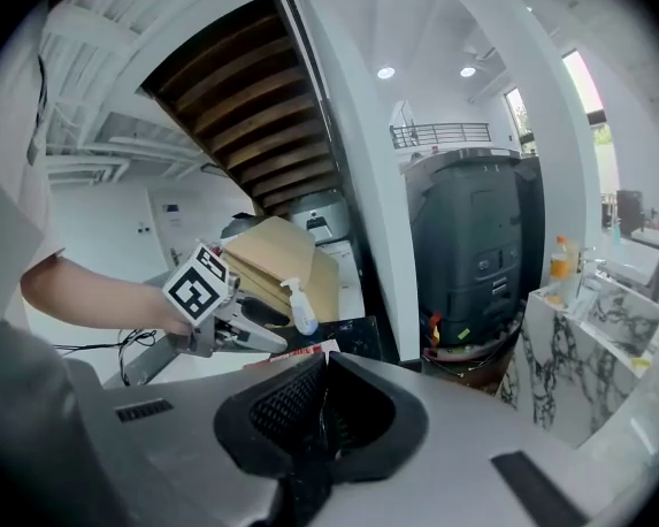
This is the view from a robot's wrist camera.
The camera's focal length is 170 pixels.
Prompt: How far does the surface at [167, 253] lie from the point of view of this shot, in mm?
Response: Its depth is about 1925 mm.

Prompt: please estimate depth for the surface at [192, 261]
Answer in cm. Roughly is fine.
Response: It's roughly 18 cm from the lens.

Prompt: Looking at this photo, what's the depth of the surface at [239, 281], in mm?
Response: I'd estimate 261 mm.

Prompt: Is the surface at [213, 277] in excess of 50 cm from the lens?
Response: No

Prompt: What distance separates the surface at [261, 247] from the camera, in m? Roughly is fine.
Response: Around 0.53 m.

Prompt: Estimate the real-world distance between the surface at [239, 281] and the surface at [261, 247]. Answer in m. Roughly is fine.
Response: I get 0.29 m.

